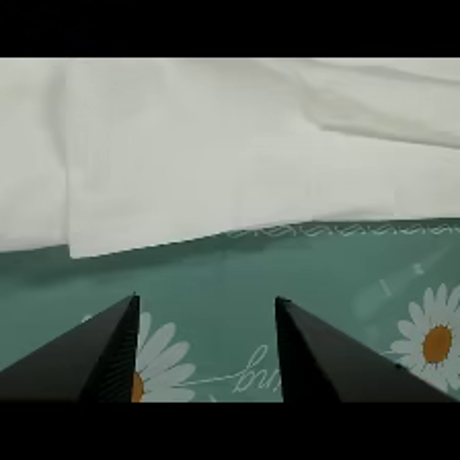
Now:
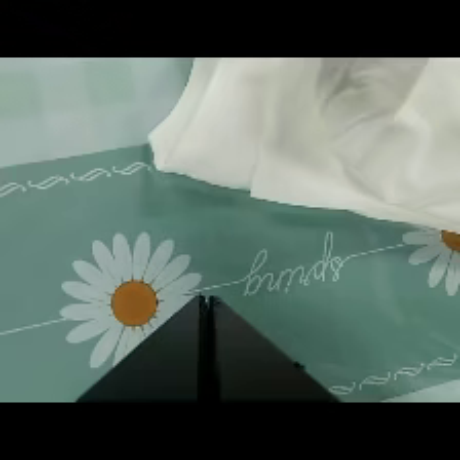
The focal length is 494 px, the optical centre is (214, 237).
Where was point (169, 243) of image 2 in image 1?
[170, 329]
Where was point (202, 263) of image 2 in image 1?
[200, 355]
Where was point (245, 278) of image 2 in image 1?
[239, 374]
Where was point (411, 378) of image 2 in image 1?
out of view
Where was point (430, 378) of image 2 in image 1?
out of view
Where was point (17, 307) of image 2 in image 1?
out of view
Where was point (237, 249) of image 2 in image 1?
[239, 343]
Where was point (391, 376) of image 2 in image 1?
out of view
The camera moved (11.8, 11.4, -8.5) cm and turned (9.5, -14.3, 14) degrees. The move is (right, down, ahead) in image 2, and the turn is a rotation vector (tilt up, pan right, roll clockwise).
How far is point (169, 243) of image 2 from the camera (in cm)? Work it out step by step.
Match in image 1: (170, 329)
Lens distortion: small
Corrected for the turn = (170, 329) rotated by (-9.5, 14.3, -14) degrees = (330, 412)
Disparity in y = 412 − 243 = 169 px
Pixels from centre = 412 − 237 = 175 px
Depth = (focal length × move down − pixels from centre × move ahead) / disparity = (494 × 11.4 − 175 × (-8.5)) / 169 = (5631.6 − (-1487.5)) / 169 = 7119.1 / 169 = 42.1 cm
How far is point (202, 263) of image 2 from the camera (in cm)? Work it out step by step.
Match in image 1: (200, 355)
Lens distortion: small
Corrected for the turn = (200, 355) rotated by (-9.5, 14.3, -14) degrees = (370, 435)
Disparity in y = 435 − 263 = 172 px
Pixels from centre = 435 − 237 = 198 px
Depth = (focal length × move down − pixels from centre × move ahead) / disparity = (494 × 11.4 − 198 × (-8.5)) / 172 = (5631.6 − (-1683)) / 172 = 7314.6 / 172 = 42.5 cm
